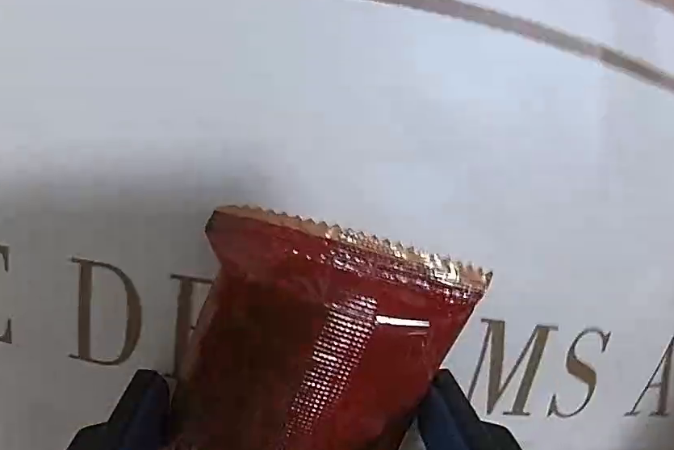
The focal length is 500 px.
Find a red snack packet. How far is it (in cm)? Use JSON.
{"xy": [324, 330], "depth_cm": 9.3}
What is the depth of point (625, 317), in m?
0.10
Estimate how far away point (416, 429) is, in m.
0.10
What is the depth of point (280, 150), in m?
0.10
